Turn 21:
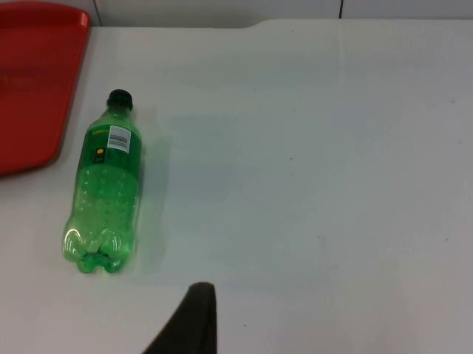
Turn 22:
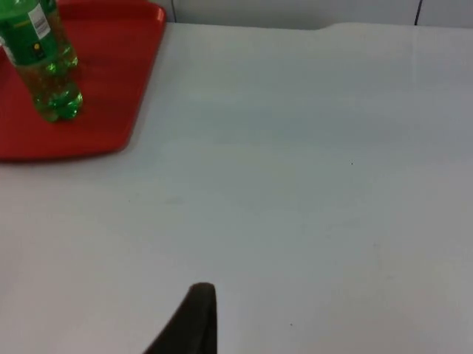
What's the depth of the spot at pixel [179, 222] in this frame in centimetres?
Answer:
49.2 cm
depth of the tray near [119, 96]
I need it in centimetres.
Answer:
64.1 cm
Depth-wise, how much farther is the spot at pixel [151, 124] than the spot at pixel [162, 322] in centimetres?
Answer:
18.3 cm
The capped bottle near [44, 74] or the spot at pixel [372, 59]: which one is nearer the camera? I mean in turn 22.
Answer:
The capped bottle near [44, 74]
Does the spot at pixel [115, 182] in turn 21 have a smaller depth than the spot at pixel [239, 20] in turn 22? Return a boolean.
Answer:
True
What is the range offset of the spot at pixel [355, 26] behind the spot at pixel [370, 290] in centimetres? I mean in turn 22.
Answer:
29.2 cm
